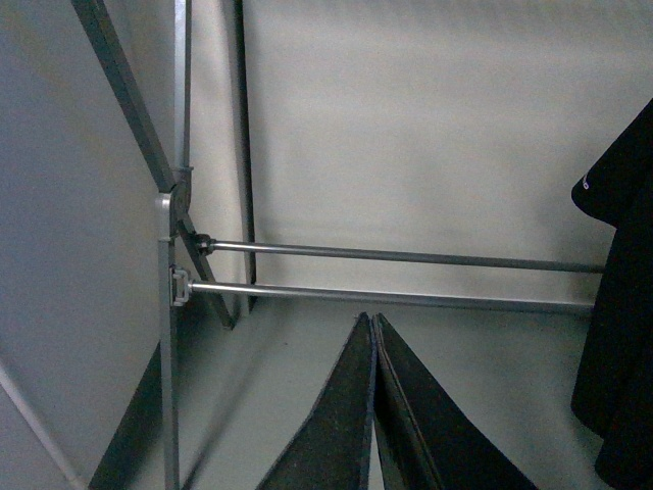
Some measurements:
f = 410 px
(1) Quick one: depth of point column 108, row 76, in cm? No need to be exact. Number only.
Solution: 63
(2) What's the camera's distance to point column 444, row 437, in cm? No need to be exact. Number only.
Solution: 6
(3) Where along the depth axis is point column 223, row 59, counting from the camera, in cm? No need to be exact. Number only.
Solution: 102
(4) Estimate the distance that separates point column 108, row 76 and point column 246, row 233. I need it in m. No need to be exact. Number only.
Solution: 0.75
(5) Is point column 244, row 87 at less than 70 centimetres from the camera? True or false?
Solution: False
